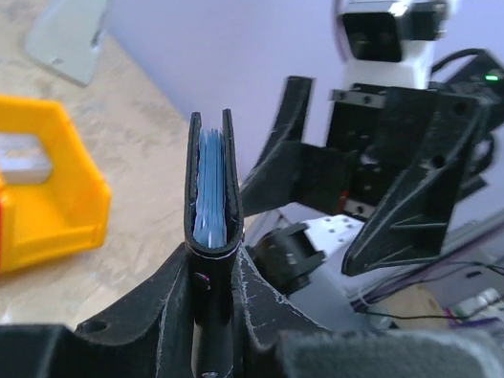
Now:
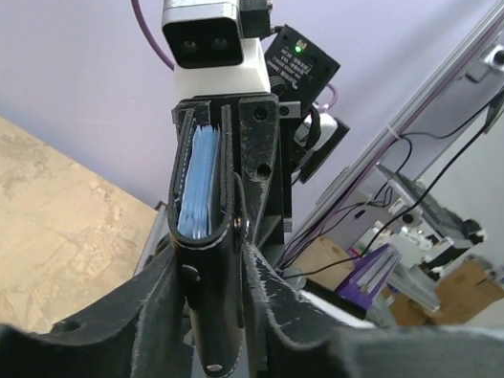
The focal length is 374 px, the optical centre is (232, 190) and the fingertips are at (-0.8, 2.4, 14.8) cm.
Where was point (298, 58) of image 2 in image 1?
[491, 88]
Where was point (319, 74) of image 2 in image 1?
out of view
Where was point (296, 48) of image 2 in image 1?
[489, 76]
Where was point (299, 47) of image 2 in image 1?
[496, 76]
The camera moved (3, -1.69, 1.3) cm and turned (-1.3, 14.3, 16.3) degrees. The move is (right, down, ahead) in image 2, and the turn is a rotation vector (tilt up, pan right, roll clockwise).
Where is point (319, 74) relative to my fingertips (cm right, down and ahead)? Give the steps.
In image 1: out of view, so can't triangulate
Depth ~ 27.9 cm
Right of the camera = (x - centre x) * depth / focal length = (319 - 232) * 27.9 / 374 = 6.5 cm
Down from the camera = (y - centre y) * depth / focal length = (74 - 190) * 27.9 / 374 = -8.7 cm
Offset = (right, down, depth) - fingertips = (6.5, -8.7, 27.9) - (-0.8, 2.4, 14.8) = (7.3, -11.1, 13.1) cm
Would the fingertips close on that exact spot? no
